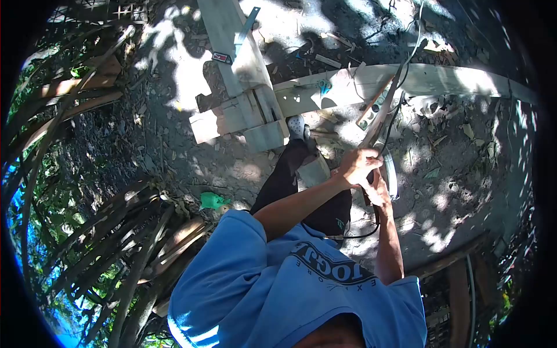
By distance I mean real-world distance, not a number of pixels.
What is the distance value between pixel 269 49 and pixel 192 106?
0.751 meters

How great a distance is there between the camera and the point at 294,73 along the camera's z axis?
1.013 metres

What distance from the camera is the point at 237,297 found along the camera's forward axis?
0.508 feet

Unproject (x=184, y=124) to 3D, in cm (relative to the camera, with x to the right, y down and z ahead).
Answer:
(-77.8, -41.8, 135.5)

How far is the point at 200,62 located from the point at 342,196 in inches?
53.33

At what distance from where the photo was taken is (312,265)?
296 millimetres

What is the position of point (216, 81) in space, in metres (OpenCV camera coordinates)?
(-0.424, -0.665, 1.121)

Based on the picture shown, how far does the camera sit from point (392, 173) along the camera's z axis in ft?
1.512

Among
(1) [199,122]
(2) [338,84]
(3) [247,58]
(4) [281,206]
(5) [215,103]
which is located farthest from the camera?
(5) [215,103]

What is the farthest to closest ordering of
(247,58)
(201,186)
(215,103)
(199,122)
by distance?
(201,186) > (215,103) > (199,122) > (247,58)

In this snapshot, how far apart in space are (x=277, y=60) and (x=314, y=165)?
2.428ft

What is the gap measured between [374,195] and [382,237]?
11.6 centimetres

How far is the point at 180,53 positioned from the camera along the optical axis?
3.447 ft

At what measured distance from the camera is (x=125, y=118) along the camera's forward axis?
143.2 cm

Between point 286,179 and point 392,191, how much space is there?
15.73 inches

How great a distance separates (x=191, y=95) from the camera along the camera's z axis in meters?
1.225

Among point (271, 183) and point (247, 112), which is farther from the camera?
point (247, 112)

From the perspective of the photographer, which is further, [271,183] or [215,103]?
[215,103]

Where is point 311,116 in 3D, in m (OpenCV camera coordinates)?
(0.237, -0.366, 1.108)

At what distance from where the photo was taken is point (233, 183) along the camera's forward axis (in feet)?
4.869

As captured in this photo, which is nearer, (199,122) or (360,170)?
(360,170)

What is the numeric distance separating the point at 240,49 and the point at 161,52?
1118 millimetres

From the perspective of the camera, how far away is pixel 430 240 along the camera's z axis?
1189mm
